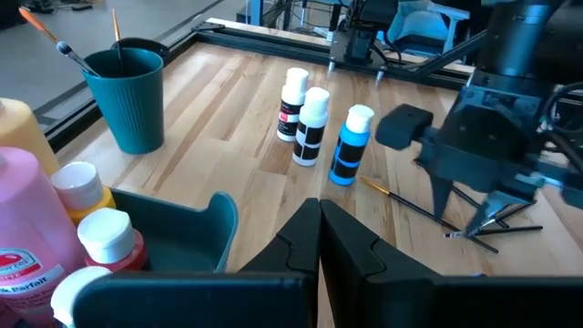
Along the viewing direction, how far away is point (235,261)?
27.6 centimeters

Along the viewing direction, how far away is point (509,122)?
21.1 centimeters

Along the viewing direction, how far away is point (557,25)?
18.7 centimeters

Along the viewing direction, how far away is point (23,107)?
18.4 centimeters

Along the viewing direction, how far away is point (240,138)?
41.9 centimeters

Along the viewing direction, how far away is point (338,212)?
9.2 centimeters

